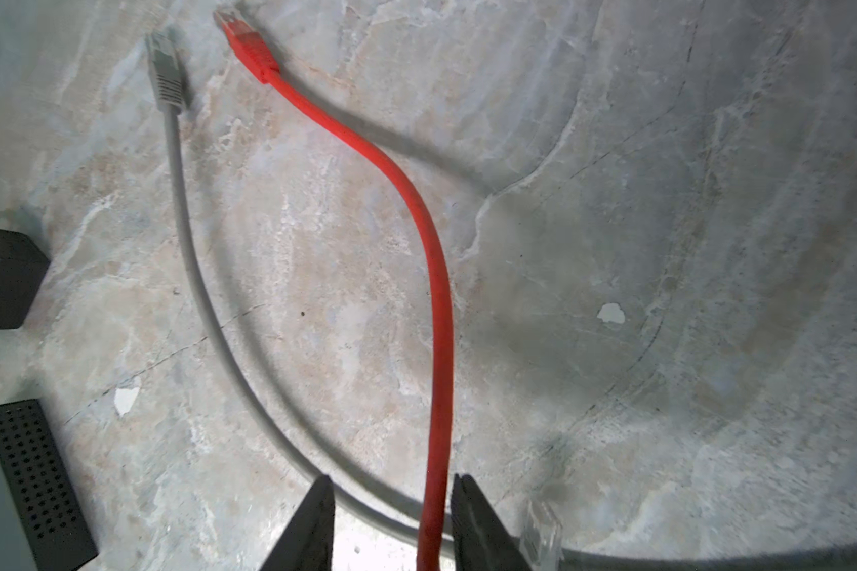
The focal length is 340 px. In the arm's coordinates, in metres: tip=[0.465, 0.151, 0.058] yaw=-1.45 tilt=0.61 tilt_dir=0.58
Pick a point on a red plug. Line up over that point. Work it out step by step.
Red plug: pixel (247, 45)
Where the gripper would land: (423, 435)
Gap right in the picture: about -0.084 m
Gap up in the picture: about 0.173 m
Picture right, in the arm's axes = (cos(yaw), sin(yaw)) = (cos(-1.45), sin(-1.45)) = (0.121, -0.993)
Picture up, in the arm's axes = (-sin(yaw), cos(yaw)) = (0.993, 0.121)
Move = gap right * picture right + gap up * picture up = -0.084 * (0.121, -0.993) + 0.173 * (0.993, 0.121) = (0.162, 0.104) m
New position = tip + move = (0.465, 0.151) + (0.162, 0.104) = (0.627, 0.255) m
Length of the move = sqrt(0.162^2 + 0.104^2) = 0.193 m
Lined up to begin with (within 0.02 m)? 0.193 >= 0.02, so no
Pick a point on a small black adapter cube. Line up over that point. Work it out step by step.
Small black adapter cube: pixel (1, 266)
Where the gripper would land: (423, 435)
Gap right in the picture: about -0.243 m
Gap up in the picture: about 0.076 m
Picture right, in the arm's axes = (cos(yaw), sin(yaw)) = (cos(-1.45), sin(-1.45)) = (0.121, -0.993)
Picture up, in the arm's axes = (-sin(yaw), cos(yaw)) = (0.993, 0.121)
Move = gap right * picture right + gap up * picture up = -0.243 * (0.121, -0.993) + 0.076 * (0.993, 0.121) = (0.046, 0.250) m
New position = tip + move = (0.465, 0.151) + (0.046, 0.250) = (0.511, 0.401) m
Length of the move = sqrt(0.046^2 + 0.250^2) = 0.254 m
Lined up to begin with (within 0.02 m)? 0.254 >= 0.02, so no
